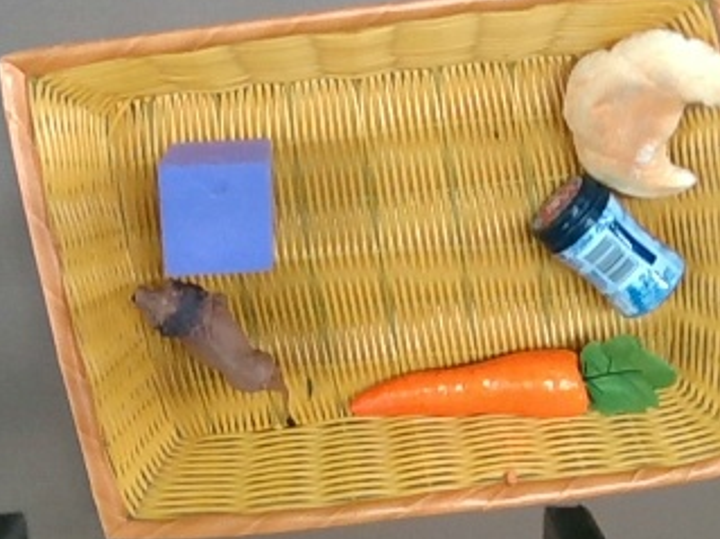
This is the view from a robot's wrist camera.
Query: With the camera looking straight north, which compass direction, east or west, leads from the carrot toward the croissant?
Result: East
Query: If this shot were displayed unmirrored, unlike a selfie preview, is the croissant on the left or right of the purple cube located at [217, 208]?
Result: Right
Query: If the robot finishes with the purple cube located at [217, 208] and moves on to the carrot, is its sideways motion in the image to the left or right?
Result: Right
Query: Which side of the photo, top or bottom, should a crop start from so that the croissant disappears before the purple cube located at [217, 208]?
Result: Top
